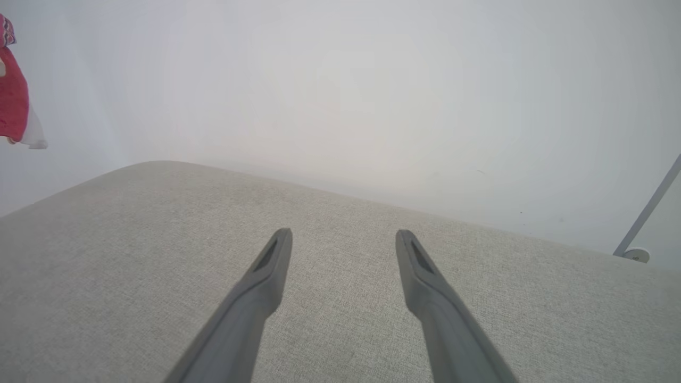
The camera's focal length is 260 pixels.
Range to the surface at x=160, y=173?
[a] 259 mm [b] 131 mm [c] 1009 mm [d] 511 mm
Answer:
d
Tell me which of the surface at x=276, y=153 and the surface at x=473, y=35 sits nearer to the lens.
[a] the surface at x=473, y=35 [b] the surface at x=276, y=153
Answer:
a
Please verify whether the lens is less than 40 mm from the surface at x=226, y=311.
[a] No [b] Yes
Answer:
a
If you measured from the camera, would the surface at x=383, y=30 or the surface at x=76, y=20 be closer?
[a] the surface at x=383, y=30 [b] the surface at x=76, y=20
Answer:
a
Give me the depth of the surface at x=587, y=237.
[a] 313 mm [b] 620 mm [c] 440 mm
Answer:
c
